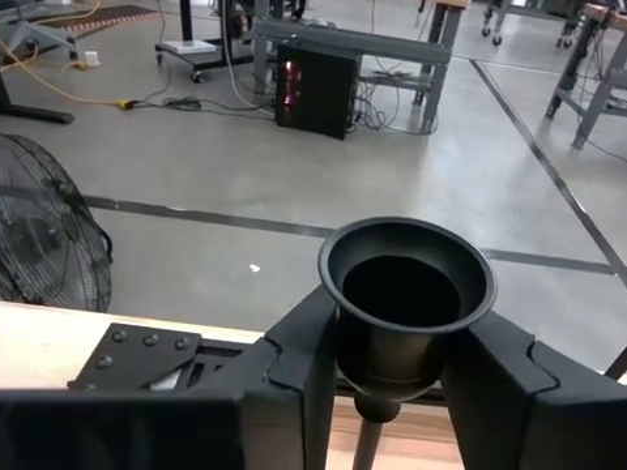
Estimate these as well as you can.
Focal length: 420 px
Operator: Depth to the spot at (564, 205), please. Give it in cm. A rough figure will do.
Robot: 223 centimetres
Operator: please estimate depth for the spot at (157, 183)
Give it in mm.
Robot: 2031 millimetres
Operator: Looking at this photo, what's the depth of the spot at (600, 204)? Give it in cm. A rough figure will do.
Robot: 228 centimetres
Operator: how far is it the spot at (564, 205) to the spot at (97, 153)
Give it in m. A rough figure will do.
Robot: 2.48 metres
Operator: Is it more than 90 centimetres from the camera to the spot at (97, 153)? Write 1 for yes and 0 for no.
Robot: 1
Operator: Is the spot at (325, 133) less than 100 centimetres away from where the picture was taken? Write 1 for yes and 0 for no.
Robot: 0
